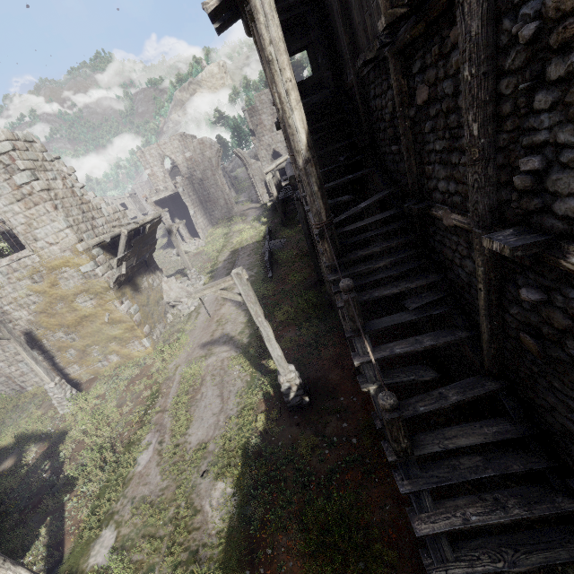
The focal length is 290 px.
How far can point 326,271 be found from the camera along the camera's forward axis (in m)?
9.59

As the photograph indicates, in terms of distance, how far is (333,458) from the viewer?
7.31 m

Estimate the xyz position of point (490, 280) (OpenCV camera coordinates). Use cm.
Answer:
(294, -10, 416)

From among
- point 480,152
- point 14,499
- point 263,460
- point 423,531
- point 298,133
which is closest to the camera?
point 480,152

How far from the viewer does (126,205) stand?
37938mm

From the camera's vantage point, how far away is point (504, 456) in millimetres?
4566

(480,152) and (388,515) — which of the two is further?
(388,515)

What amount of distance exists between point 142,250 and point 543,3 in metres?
17.6

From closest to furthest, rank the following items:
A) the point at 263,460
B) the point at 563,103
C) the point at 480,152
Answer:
the point at 563,103 < the point at 480,152 < the point at 263,460

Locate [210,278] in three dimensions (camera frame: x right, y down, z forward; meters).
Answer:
(-5.78, -0.64, 21.64)

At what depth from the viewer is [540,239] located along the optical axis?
2.96 metres

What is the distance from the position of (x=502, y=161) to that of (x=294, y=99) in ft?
12.7

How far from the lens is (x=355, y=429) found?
25.5 ft

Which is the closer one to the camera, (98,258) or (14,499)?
(14,499)

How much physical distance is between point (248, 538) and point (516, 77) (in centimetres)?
911

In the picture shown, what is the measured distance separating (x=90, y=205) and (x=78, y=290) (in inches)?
177

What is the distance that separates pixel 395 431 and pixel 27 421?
19.1 metres

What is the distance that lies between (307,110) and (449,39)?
619 cm

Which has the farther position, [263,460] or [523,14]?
[263,460]

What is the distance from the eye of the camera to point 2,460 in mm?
12945

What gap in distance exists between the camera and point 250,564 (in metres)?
6.02

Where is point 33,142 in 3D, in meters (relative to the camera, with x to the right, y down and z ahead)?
(-11.19, -6.40, 12.67)

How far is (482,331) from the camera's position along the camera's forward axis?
4.78 metres
